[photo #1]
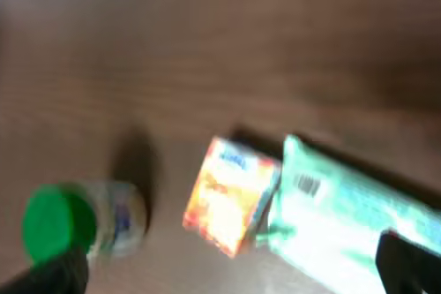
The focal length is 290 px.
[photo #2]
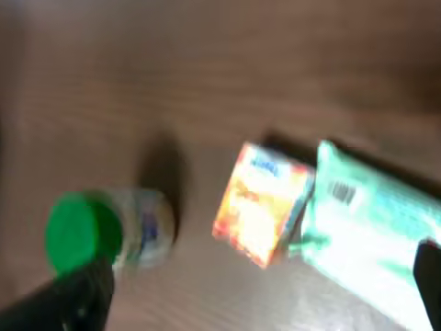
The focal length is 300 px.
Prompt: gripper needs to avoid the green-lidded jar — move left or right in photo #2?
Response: right

